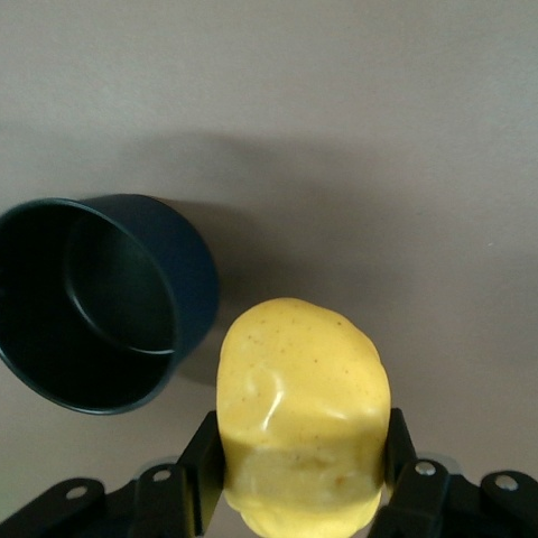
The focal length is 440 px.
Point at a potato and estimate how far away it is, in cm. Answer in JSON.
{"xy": [303, 416], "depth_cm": 12.0}
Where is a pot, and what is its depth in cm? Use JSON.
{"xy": [89, 297], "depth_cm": 40.8}
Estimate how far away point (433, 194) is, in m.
0.328
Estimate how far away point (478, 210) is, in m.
0.325
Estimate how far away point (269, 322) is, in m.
0.130
